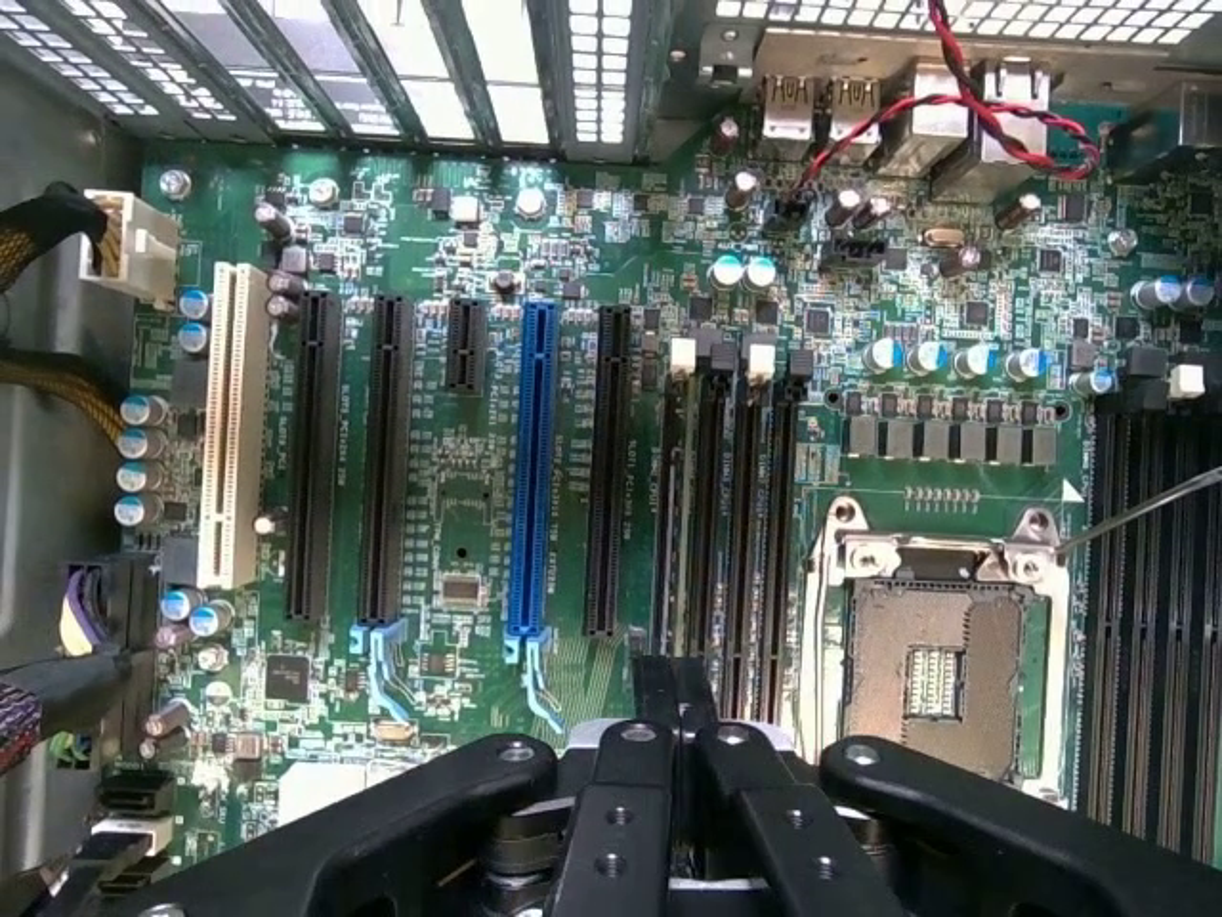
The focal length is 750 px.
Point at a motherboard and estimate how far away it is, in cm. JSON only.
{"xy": [510, 428], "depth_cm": 21.3}
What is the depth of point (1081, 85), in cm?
19.4
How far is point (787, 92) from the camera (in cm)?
19.8
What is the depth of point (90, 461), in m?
0.20
